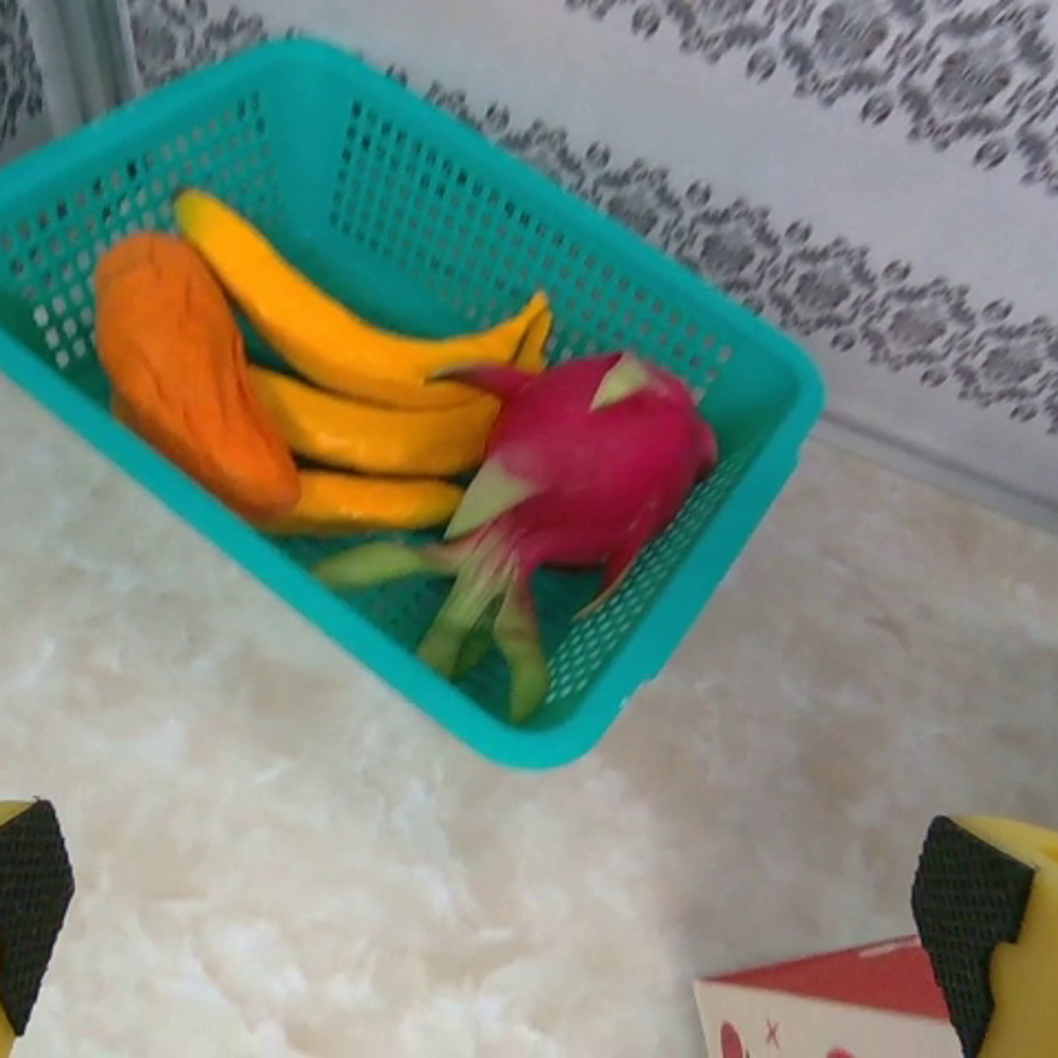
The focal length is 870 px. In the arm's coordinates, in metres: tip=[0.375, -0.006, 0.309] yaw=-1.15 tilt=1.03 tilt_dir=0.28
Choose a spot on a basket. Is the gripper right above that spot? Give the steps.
Basket: at (534, 739)
Going straight down, the gripper lands at: (318, 1008)
Error right in the picture ≈ 0.059 m
Error up in the picture ≈ 0.078 m
Picture right, in the arm's axes = (cos(yaw), sin(yaw)) = (cos(-1.15), sin(-1.15)) = (0.408, -0.913)
Picture up, in the arm's axes = (-sin(yaw), cos(yaw)) = (0.913, 0.408)
Move = error right × picture right + error up × picture up = 0.059 × (0.408, -0.913) + 0.078 × (0.913, 0.408) = (0.095, -0.022) m
Target = tip + move = (0.375, -0.006) + (0.095, -0.022) = (0.470, -0.028) m
Length of the move = √(0.095² + (-0.022)²) = 0.098 m
Lined up (within 0.02 m)? 0.098 ≥ 0.02, so no
